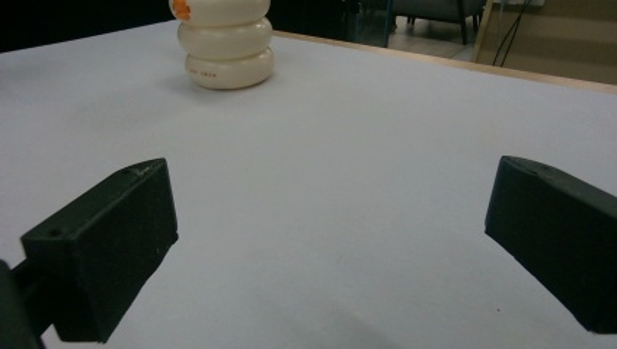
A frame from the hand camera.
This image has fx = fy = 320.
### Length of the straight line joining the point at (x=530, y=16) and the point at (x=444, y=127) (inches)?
~52.4 in

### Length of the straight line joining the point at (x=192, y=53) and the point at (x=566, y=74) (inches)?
~58.0 in

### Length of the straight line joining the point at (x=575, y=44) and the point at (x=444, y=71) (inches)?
~47.1 in

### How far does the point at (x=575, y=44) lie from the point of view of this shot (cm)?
116.9 cm or so.

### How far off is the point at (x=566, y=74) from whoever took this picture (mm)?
Close to 1227 mm.

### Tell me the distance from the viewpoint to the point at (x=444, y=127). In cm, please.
27.5 cm, roughly.

